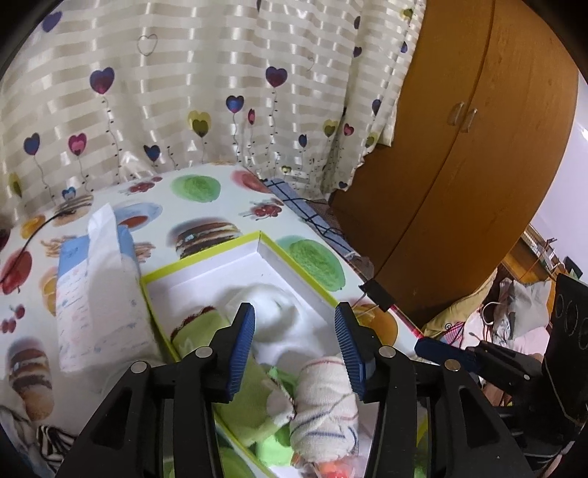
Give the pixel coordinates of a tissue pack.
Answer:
(97, 293)

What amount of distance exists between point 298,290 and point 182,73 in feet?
1.691

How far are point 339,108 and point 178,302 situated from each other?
2.658ft

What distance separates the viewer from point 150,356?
0.388 feet

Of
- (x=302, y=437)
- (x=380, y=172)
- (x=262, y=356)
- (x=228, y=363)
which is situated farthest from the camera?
(x=380, y=172)

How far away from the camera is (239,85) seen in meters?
0.427

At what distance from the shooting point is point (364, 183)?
3.053 ft

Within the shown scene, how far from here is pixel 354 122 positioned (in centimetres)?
72.3

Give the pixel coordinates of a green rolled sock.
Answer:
[200,325]

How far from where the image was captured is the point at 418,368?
68 mm

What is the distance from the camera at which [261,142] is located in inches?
25.19

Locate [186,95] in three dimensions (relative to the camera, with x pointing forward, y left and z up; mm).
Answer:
(396, 250, 363)

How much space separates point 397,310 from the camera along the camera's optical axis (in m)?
0.276

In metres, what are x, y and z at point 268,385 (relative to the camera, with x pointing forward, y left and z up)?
(0.127, 0.016, -0.088)

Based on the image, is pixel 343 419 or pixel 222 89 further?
pixel 222 89

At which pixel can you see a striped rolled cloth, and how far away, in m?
(325, 400), 0.123 m

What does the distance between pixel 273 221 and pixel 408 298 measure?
2.814 ft

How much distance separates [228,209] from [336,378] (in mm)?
287

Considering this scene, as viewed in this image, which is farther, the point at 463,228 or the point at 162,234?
the point at 463,228

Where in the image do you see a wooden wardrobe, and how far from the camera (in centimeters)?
[459, 165], 60.2 centimeters

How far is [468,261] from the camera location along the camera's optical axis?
0.671 meters
